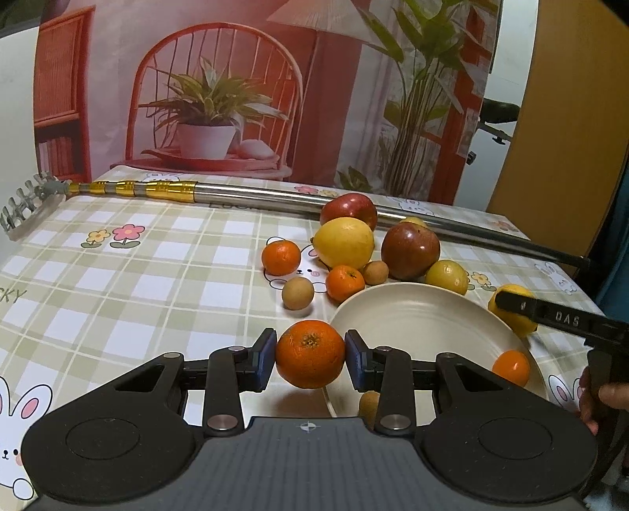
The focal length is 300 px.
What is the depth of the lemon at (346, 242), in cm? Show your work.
Physical span ≈ 6.2 cm
Opposite edges: (312, 241), (374, 243)
Apparent span = √((374 − 312)² + (243 − 241)²) = 62 px
Distance = focal length × physical span / apparent span = 300 × 6.2 / 62 = 30.0 cm
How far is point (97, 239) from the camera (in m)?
0.28
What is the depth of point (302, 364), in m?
0.13
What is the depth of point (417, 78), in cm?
58.0
